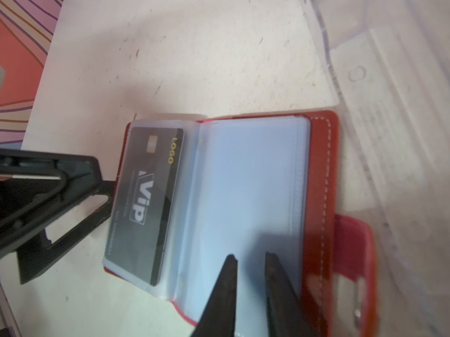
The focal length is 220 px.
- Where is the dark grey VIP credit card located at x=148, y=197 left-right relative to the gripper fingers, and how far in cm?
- Left by 6.1 centimeters.
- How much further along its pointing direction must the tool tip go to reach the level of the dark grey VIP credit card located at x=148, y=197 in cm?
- 4.7 centimeters.
